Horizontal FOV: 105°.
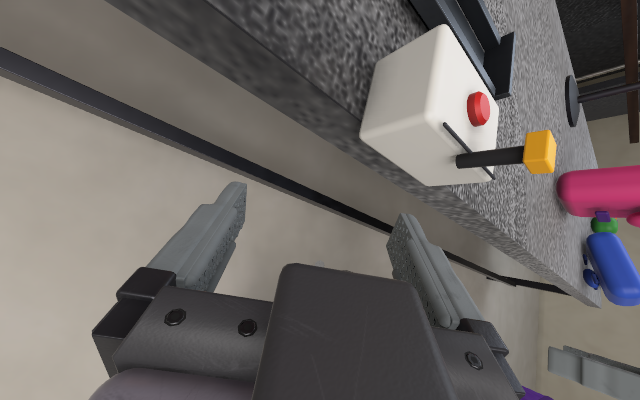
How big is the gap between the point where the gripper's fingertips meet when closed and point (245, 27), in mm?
174

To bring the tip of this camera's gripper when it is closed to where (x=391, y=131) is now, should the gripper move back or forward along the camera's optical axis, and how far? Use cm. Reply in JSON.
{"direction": "forward", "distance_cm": 9.3}

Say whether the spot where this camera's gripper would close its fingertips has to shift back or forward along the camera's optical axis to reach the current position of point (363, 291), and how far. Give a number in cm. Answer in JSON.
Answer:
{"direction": "back", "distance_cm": 10.7}

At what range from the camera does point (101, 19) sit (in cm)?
74.5

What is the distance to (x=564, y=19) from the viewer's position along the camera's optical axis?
317.8cm

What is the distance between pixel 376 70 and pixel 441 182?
17.1 centimetres

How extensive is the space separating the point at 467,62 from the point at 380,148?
0.412ft

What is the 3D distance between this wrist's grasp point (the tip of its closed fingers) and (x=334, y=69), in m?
0.188

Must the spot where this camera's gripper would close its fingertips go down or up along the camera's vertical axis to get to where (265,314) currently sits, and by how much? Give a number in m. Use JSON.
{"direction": "down", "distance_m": 0.020}

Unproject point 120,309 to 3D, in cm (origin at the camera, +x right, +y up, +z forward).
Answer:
(-5.6, -3.1, 7.0)

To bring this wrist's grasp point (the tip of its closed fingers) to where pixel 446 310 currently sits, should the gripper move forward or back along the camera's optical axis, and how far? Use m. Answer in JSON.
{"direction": "back", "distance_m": 0.064}

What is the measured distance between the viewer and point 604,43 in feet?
10.924

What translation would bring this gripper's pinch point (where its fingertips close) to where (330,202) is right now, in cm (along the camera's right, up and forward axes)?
(4.1, 0.1, 80.9)

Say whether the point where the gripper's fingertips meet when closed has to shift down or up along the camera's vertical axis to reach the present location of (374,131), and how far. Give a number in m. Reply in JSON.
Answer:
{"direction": "up", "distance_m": 0.084}

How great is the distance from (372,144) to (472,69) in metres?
0.135

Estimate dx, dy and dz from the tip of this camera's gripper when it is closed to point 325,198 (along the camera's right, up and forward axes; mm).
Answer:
(21, 16, 794)

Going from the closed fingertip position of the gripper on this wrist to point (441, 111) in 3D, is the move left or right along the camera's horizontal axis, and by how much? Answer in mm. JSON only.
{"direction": "right", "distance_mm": 110}

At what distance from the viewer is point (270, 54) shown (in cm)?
22.4

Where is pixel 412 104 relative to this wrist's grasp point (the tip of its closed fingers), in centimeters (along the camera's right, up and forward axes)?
(8.7, 10.1, 7.5)

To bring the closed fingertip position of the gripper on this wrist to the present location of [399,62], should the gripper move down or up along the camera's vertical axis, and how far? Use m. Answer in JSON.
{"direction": "up", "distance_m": 0.160}
